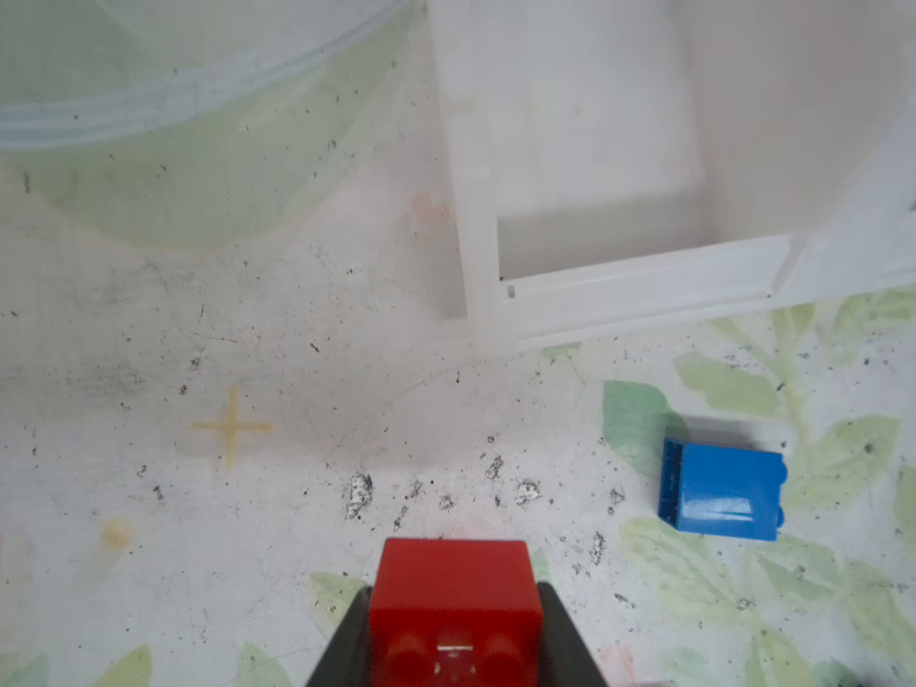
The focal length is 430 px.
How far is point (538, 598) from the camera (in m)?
0.08
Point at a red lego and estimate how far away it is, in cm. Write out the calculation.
Pixel: (455, 609)
Opposite edges: (370, 650), (537, 651)
Apparent size = √((537 − 370)² + (651 − 650)²) = 167 px
Real size ≈ 3.0 cm
Distance from the camera = focal length × real size / apparent size = 430 × 3.0 / 167 = 7.7 cm
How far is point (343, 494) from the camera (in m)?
0.18
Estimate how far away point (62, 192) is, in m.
0.18
